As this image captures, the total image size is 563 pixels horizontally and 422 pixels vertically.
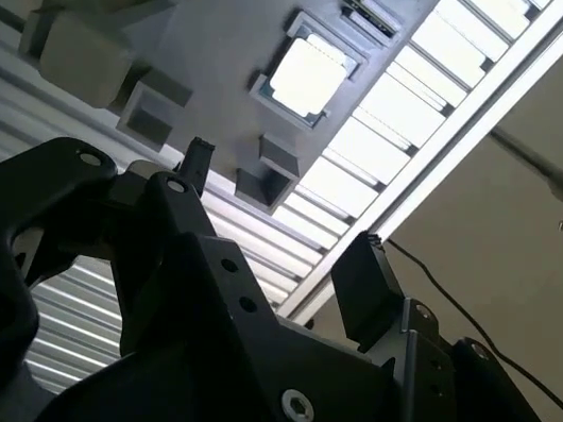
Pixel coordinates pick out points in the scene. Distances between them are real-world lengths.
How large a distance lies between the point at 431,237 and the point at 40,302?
1.195m

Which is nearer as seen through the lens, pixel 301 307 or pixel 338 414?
pixel 338 414

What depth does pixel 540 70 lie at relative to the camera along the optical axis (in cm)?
31.2

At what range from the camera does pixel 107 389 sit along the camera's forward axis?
0.059 metres

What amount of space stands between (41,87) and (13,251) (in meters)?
0.283

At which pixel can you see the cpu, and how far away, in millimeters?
(309, 73), 287 millimeters

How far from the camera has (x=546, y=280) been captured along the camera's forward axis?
4.785 ft

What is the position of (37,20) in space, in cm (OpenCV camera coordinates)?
(-14.2, -11.1, 24.1)

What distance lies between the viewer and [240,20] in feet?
0.921

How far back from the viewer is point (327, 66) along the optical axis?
285 millimetres

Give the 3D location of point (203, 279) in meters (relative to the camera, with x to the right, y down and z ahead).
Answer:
(-0.015, 0.013, 0.078)

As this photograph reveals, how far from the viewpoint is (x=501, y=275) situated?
1449mm

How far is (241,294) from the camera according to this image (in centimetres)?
7.7

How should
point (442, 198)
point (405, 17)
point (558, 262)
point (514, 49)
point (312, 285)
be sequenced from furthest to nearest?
point (558, 262) → point (442, 198) → point (312, 285) → point (514, 49) → point (405, 17)

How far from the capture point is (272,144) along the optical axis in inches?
12.67

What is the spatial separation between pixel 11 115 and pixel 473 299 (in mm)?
1536

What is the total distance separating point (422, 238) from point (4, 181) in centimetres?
138.3

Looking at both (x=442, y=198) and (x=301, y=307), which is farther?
(x=442, y=198)
